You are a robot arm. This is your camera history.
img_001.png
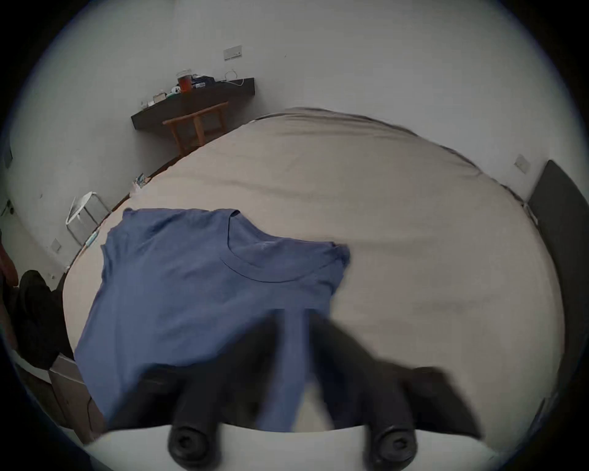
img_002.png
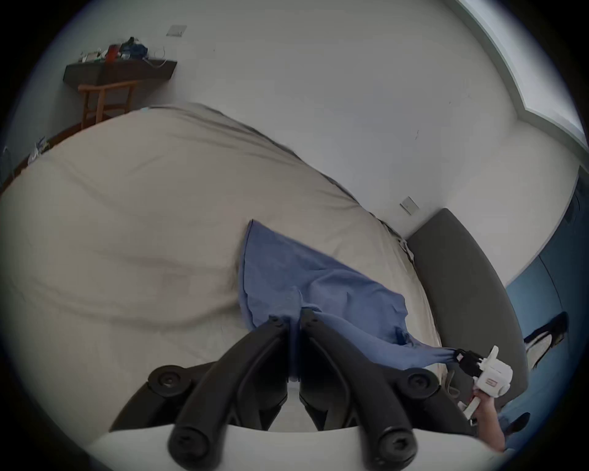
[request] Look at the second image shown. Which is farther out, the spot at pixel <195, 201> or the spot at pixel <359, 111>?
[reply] the spot at pixel <359, 111>
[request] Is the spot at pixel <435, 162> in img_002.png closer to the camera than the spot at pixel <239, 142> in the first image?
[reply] no
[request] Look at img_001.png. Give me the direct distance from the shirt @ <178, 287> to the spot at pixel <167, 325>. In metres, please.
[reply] roughly 0.053 meters
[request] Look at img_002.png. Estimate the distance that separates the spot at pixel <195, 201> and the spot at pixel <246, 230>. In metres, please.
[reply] roughly 0.147 meters
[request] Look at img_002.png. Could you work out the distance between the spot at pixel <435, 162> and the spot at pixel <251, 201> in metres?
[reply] roughly 1.280 meters
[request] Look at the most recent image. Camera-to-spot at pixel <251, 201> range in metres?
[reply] roughly 0.495 meters
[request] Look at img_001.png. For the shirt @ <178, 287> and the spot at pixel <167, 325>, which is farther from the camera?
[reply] the shirt @ <178, 287>
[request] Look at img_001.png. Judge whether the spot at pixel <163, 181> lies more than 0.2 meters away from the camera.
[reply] yes
